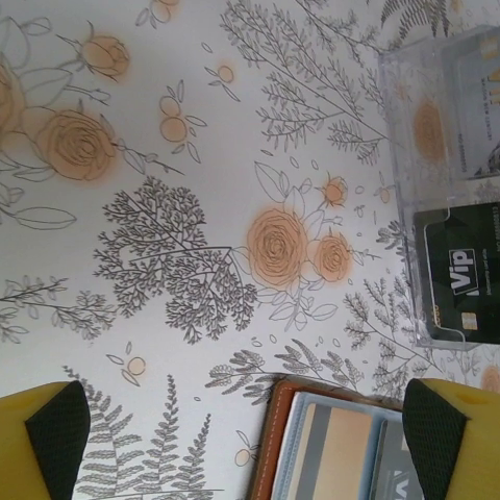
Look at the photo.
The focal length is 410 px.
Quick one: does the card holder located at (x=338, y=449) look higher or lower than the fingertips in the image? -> lower
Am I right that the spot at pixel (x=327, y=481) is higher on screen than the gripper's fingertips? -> no
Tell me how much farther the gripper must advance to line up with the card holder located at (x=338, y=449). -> approximately 7.8 cm
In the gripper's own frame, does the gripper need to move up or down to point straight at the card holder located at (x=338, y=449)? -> down
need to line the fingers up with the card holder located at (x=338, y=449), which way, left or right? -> right
